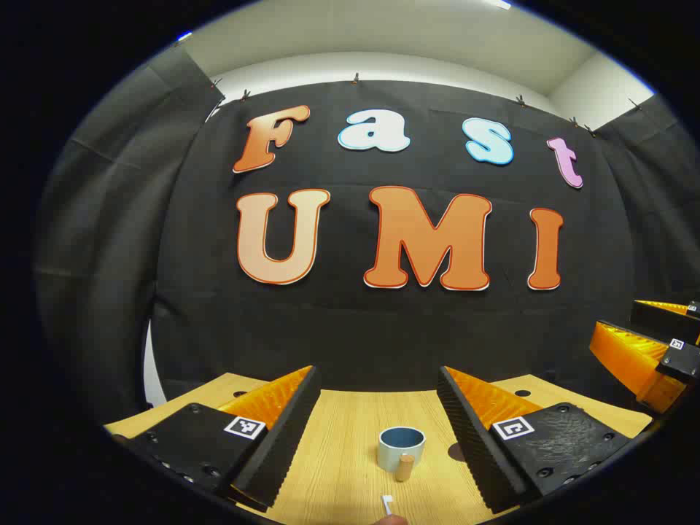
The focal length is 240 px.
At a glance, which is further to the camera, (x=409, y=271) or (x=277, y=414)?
(x=409, y=271)

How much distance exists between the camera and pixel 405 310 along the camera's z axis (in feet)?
1.866

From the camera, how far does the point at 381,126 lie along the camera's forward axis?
0.573 meters

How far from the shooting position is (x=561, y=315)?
0.511 m

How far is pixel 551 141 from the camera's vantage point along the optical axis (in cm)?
50.2

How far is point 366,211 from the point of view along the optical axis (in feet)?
1.897

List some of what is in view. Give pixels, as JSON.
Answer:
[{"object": "wooden desktop", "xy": [343, 445]}, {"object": "pale cup", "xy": [401, 445]}]

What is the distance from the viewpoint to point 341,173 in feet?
1.919

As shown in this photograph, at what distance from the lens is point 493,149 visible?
0.546m

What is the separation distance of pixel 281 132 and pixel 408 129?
389mm

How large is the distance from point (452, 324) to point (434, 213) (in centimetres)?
34.0

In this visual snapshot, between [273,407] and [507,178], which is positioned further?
[507,178]

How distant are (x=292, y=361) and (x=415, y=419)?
1.254 ft

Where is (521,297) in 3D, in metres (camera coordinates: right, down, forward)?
(0.492, 0.117, 0.535)

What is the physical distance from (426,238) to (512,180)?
361 mm

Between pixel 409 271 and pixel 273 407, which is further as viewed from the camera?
pixel 409 271

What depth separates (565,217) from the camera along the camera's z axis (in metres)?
0.507

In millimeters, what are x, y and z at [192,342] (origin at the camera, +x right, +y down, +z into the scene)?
(-569, 311, 646)
